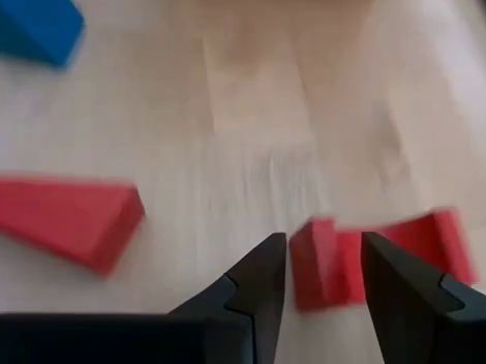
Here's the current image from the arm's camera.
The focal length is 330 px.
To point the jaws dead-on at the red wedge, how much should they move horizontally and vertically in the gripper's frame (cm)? left by 7.6 centimetres, up by 1.6 centimetres
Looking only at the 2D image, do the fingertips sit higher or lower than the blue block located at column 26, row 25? lower
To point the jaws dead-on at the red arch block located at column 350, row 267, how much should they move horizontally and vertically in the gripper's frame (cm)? right by 1.0 centimetres, down by 1.1 centimetres
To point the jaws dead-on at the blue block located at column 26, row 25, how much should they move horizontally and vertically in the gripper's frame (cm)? left by 10.8 centimetres, up by 6.9 centimetres
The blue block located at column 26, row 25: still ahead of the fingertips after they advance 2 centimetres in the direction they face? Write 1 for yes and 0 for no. 1
